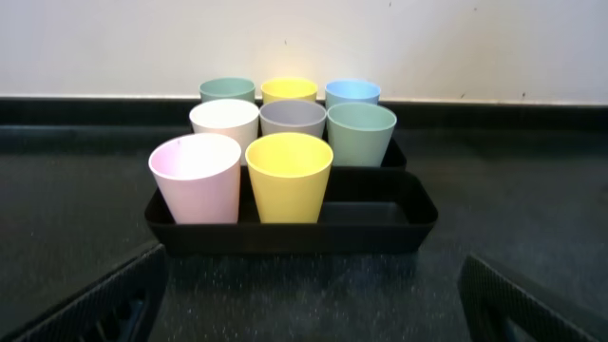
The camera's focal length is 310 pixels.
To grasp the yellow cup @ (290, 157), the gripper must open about 6 centimeters.
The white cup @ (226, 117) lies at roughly 35 centimeters from the camera.
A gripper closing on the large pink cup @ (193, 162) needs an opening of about 7 centimeters.
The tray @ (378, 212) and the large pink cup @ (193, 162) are 20 centimeters apart.
